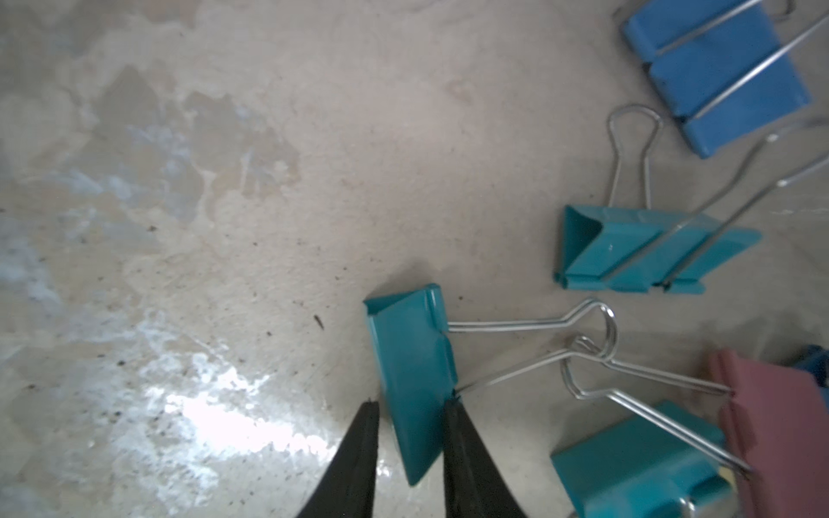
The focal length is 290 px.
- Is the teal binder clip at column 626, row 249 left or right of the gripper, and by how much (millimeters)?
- 65 mm right
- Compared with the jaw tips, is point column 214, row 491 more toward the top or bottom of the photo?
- bottom
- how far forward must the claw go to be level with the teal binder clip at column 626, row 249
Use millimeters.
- 18 mm
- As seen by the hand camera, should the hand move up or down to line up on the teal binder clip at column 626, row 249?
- up
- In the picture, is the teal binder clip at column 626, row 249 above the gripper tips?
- yes
